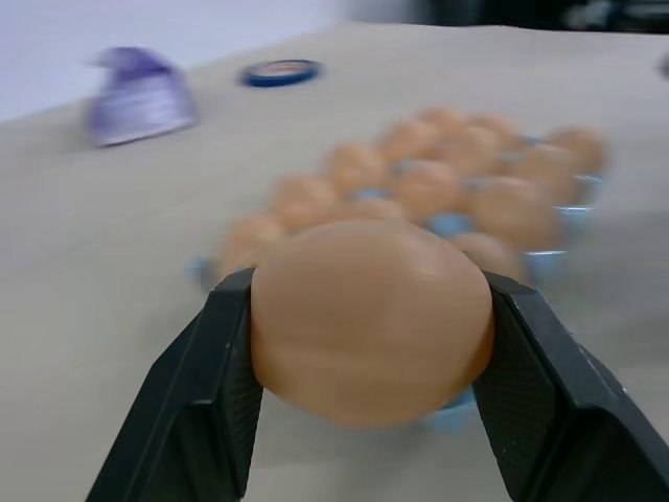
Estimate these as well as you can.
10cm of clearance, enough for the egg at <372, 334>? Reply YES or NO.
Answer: YES.
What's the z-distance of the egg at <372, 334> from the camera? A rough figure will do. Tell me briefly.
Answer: It's 7cm away.
